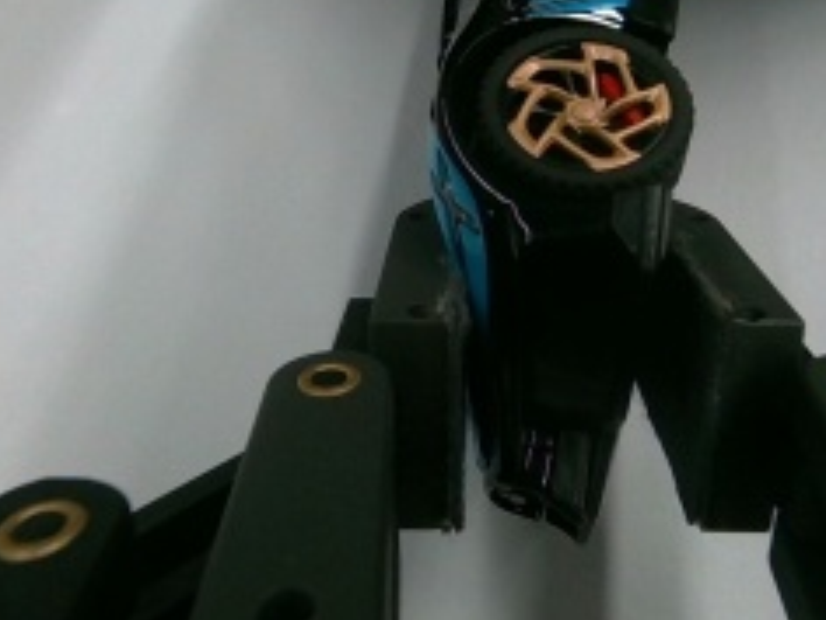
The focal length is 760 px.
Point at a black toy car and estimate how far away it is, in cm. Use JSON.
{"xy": [561, 110], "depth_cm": 8.2}
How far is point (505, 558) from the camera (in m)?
0.113
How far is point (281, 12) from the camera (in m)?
0.177
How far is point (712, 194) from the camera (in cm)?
15.3
